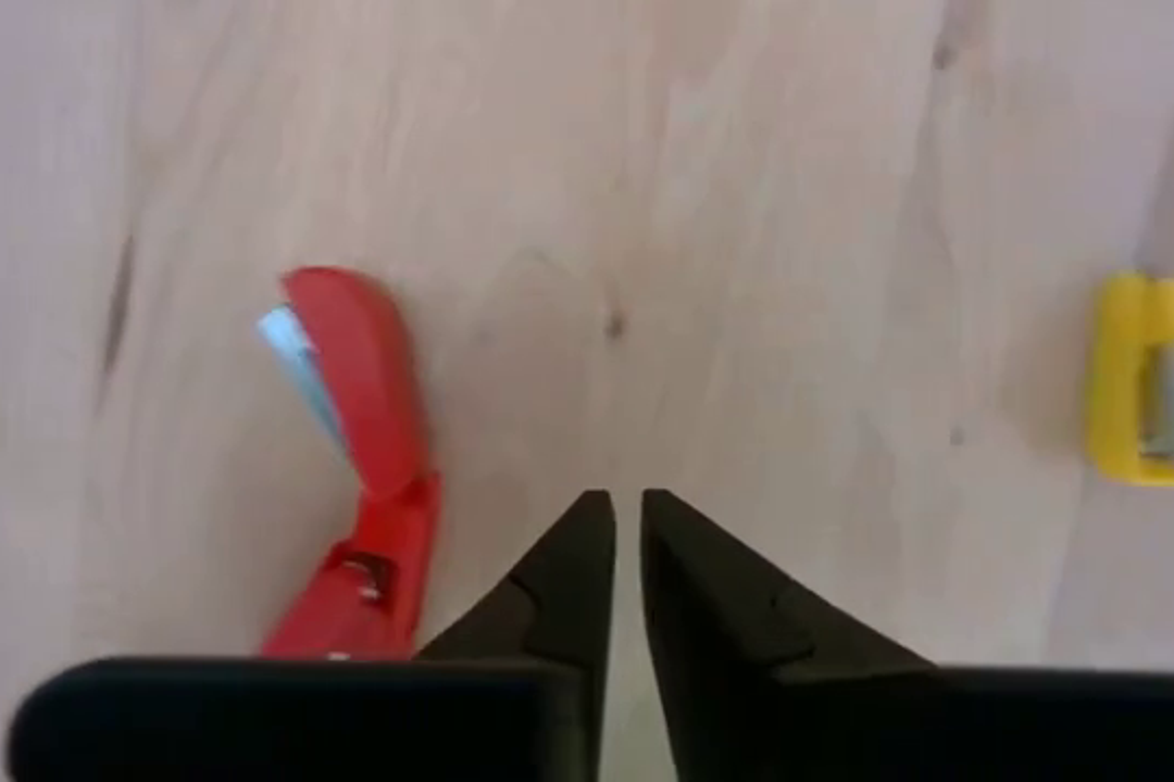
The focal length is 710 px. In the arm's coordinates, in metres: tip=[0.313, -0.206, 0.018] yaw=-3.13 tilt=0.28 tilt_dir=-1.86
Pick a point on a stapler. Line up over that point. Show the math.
Stapler: pixel (368, 515)
Where the gripper would land: (598, 487)
Offset right in the picture ≈ -0.042 m
Offset up in the picture ≈ -0.003 m
Picture right, in the arm's axes = (cos(yaw), sin(yaw)) = (cos(-3.13), sin(-3.13)) = (-1.000, -0.012)
Picture up, in the arm's axes = (-sin(yaw), cos(yaw)) = (0.012, -1.000)
Move = offset right × picture right + offset up × picture up = -0.042 × (-1.000, -0.012) + (-0.003) × (0.012, -1.000) = (0.042, 0.004) m
Goal = tip + move = (0.313, -0.206) + (0.042, 0.004) = (0.355, -0.202) m
Length of the move = √(0.042² + 0.004²) = 0.042 m
Lined up already (within 0.02 m)? 0.042 ≥ 0.02, so no
